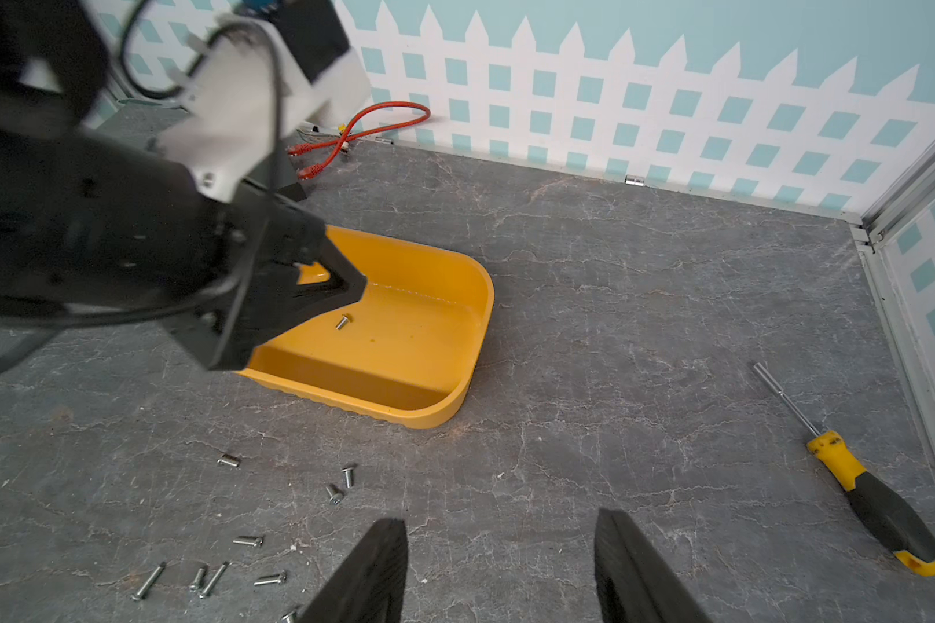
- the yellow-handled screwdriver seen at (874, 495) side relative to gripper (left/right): right
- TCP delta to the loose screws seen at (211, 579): 22.6 centimeters to the left, 21.1 centimeters down, 12.3 centimeters forward
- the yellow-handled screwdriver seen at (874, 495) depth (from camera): 31.9 centimeters
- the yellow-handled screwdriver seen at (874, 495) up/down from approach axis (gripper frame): 17.1 centimeters down
